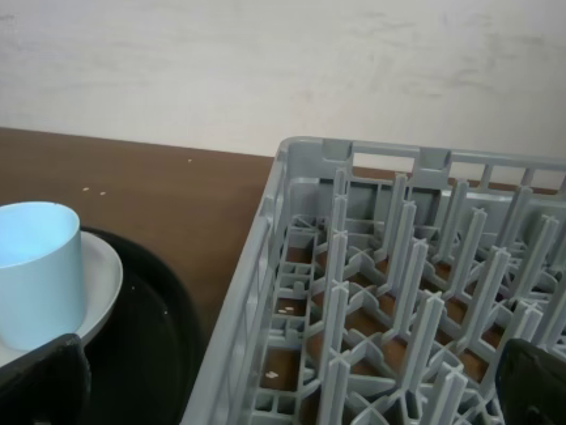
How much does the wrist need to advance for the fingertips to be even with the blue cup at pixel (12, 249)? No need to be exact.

~19 centimeters

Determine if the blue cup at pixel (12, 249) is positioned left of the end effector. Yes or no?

Yes

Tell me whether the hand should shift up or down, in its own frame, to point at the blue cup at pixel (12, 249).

Down

